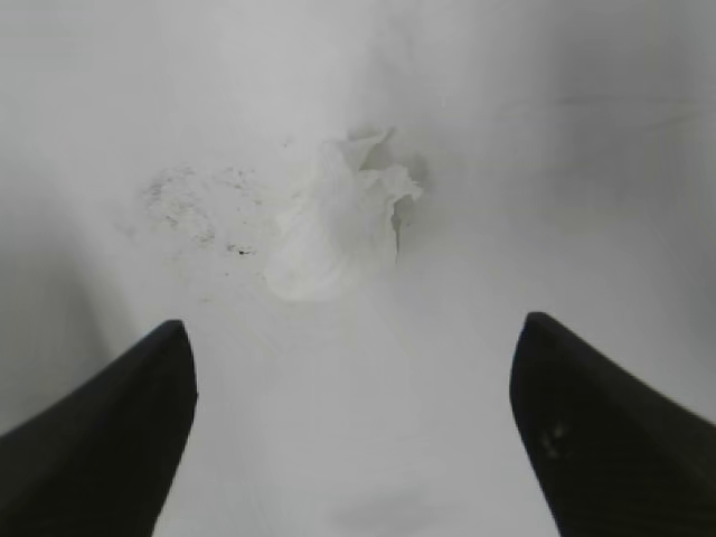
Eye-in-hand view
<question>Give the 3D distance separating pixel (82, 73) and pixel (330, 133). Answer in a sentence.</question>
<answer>The estimated distance from pixel (330, 133) to pixel (82, 73) is 9.9 cm.</answer>
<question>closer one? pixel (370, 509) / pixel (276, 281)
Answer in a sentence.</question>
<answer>Of pixel (370, 509) and pixel (276, 281), the lower depth value goes to pixel (276, 281).</answer>
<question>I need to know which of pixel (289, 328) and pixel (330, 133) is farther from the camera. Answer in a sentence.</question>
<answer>Of the pair pixel (289, 328) and pixel (330, 133), the one farther out is pixel (289, 328).</answer>
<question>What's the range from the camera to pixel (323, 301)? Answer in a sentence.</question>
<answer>The z-distance from the camera to pixel (323, 301) is 23.9 cm.</answer>
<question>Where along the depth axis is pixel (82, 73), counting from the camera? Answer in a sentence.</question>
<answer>Pixel (82, 73) appears at a camera distance of 21.5 cm.</answer>
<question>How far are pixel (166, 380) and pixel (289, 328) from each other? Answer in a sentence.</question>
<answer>From pixel (166, 380) to pixel (289, 328) it is 14.8 cm.</answer>
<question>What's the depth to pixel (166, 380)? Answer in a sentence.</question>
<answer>From the viewpoint of this photo, pixel (166, 380) is 10.5 cm away.</answer>
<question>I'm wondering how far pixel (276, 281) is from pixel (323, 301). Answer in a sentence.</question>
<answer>The distance from pixel (323, 301) to pixel (276, 281) is 2.2 cm.</answer>
